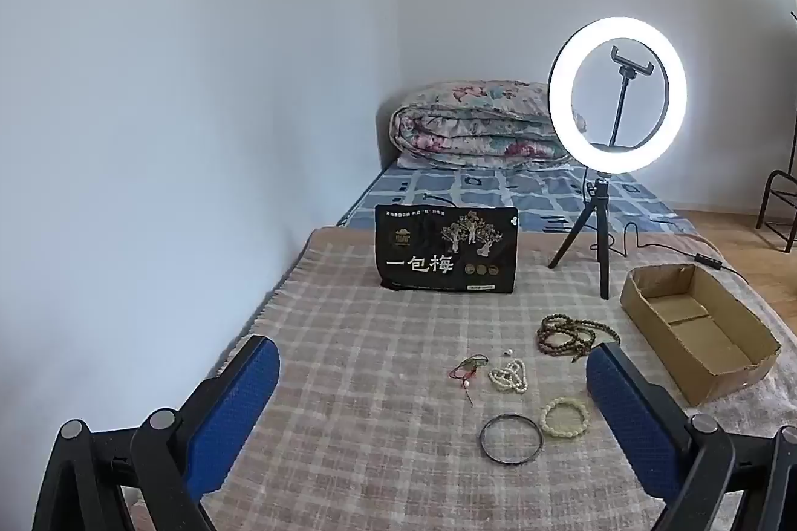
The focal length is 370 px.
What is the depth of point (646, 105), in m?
1.652
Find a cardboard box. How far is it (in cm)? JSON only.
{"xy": [711, 344], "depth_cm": 43.8}
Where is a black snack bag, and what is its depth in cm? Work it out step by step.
Location: (429, 248)
Edge pixels: (375, 246), (516, 250)
Apparent span = √((516 - 375)² + (250 - 246)²) = 141 px
Real span ≈ 23.5 cm
Distance = focal length × real span / apparent span = 370 × 23.5 / 141 = 61.7 cm
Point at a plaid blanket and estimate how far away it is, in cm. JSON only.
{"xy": [361, 461], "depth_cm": 34.0}
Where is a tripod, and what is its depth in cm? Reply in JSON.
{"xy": [597, 205], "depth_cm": 60.5}
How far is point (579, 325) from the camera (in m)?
0.532
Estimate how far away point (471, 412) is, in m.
0.401
